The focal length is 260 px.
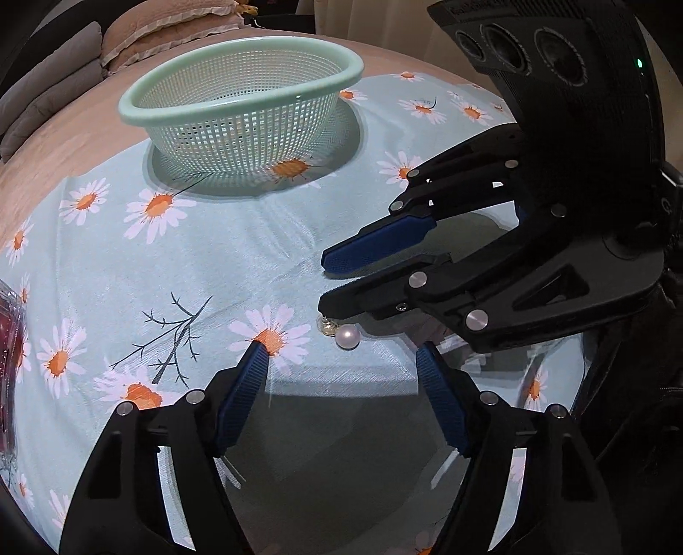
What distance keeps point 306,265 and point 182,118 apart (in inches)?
4.43

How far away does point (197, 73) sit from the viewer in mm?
188

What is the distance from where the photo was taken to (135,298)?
0.387 ft

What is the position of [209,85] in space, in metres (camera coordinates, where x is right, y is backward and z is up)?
(-0.149, -0.211, 0.219)

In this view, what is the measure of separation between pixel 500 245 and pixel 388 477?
0.359ft

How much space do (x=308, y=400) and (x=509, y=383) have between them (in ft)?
0.39

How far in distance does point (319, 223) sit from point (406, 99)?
0.819ft

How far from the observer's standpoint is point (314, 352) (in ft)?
0.40

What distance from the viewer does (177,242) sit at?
0.463 feet

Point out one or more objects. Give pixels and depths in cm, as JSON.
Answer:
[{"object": "pearl earring", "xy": [347, 335], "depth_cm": 12.8}, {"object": "basket", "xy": [239, 124], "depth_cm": 12.6}, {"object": "daisy-print cloth", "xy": [239, 265], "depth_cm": 14.2}]

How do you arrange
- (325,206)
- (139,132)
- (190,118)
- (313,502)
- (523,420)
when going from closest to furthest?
1. (523,420)
2. (313,502)
3. (190,118)
4. (325,206)
5. (139,132)

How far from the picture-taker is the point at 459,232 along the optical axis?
0.573 ft

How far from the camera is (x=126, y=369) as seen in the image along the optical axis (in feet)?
0.32

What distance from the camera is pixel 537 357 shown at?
0.451 ft

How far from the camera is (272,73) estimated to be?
8.95 inches

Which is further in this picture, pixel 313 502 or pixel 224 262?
pixel 224 262

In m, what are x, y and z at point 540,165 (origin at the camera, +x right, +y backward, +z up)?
(0.085, -0.080, 0.048)

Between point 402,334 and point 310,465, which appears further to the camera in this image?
point 402,334
